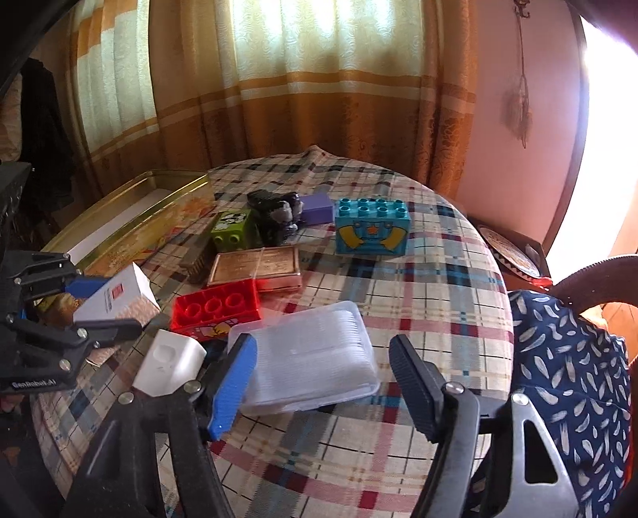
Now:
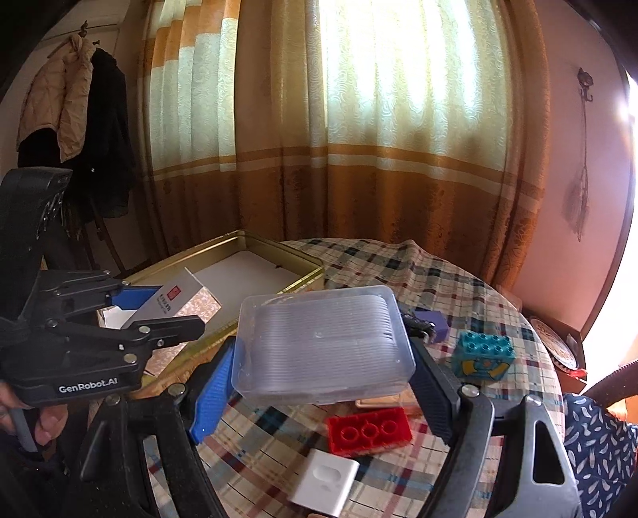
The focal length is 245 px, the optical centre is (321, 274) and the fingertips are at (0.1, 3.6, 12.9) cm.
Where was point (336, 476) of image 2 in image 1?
[172, 355]
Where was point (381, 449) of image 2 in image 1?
[224, 325]
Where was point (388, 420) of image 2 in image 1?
[234, 293]
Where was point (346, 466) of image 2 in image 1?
[182, 343]
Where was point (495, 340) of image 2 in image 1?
[380, 203]
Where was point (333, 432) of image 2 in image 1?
[178, 311]
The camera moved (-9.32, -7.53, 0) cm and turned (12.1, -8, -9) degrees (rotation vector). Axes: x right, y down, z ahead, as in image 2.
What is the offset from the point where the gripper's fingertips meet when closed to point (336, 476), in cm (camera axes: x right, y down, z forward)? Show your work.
Match in image 1: (172, 355)
Lens distortion: too large to triangulate
Estimated depth: about 12.4 cm
Right of the camera: about 1.0 cm
Down from the camera: about 13.7 cm
Offset = (right, down, depth) - fingertips = (1.0, 13.7, 12.4) - (0.1, 3.6, 12.9) = (0.9, 10.1, -0.5) cm
Would the fingertips close on that exact spot? no
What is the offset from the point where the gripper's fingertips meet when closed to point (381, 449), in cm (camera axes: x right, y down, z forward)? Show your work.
Match in image 1: (224, 325)
Lens distortion: too large to triangulate
Estimated depth: about 14.5 cm
Right of the camera: about 4.5 cm
Down from the camera: about 13.1 cm
Offset = (right, down, depth) - fingertips = (4.5, 13.1, 14.5) - (0.1, 3.6, 12.9) = (4.4, 9.5, 1.6) cm
Would the fingertips close on that exact spot? no
